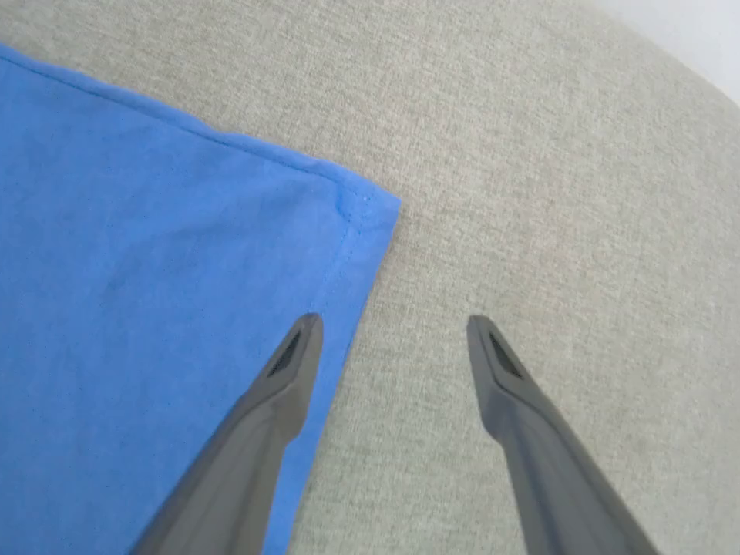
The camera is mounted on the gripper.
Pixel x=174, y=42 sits 15cm from the camera.
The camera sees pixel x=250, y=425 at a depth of 7cm.
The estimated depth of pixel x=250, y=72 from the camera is 15cm.
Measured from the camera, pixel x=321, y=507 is 14cm away.
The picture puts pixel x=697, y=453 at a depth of 19cm.
